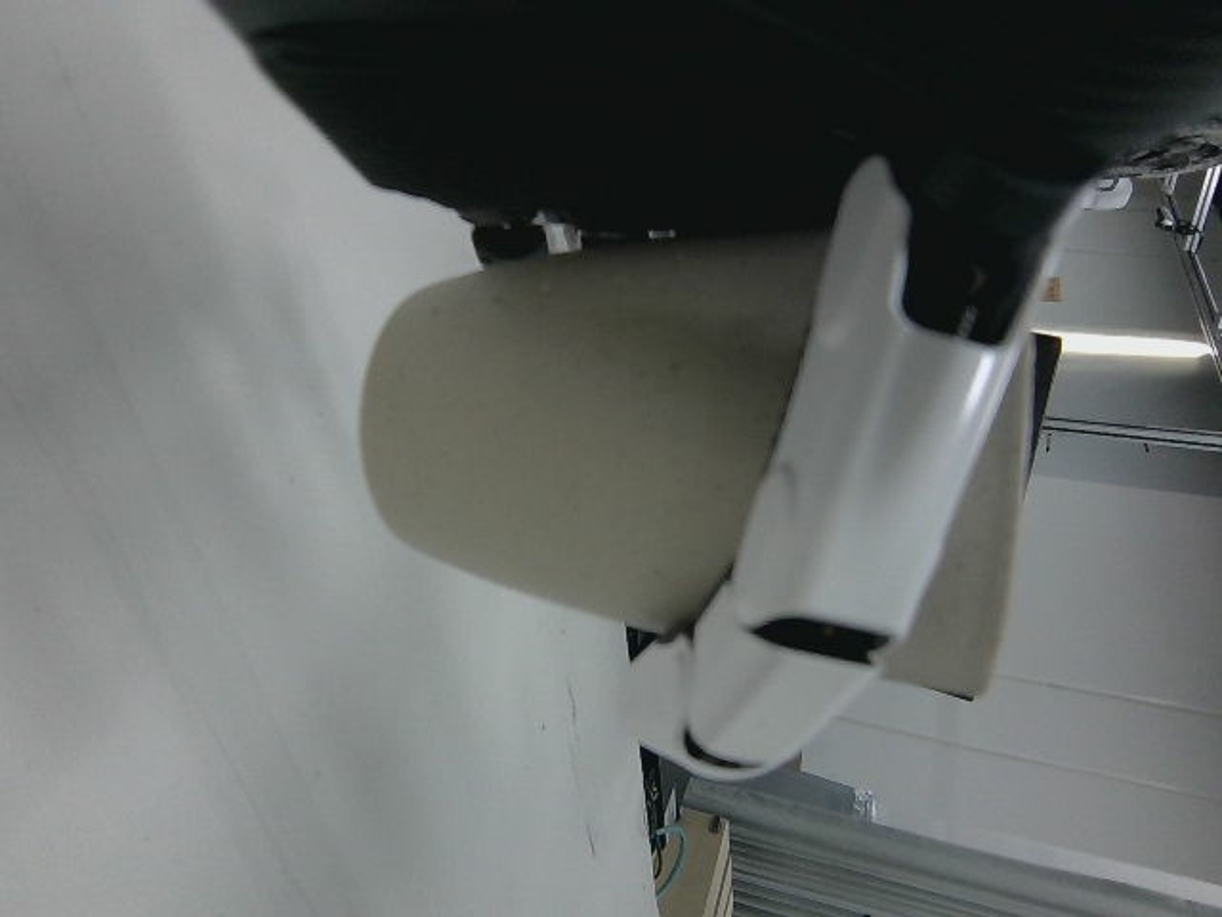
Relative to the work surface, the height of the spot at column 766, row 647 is 0.23 m.
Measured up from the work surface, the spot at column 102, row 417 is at 0.00 m.
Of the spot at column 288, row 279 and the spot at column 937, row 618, the spot at column 937, row 618 is higher.
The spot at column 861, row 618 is 0.24 m above the work surface.
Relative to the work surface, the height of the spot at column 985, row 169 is 0.24 m.
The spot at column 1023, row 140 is 0.24 m above the work surface.
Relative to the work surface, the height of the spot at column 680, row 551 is 0.21 m.
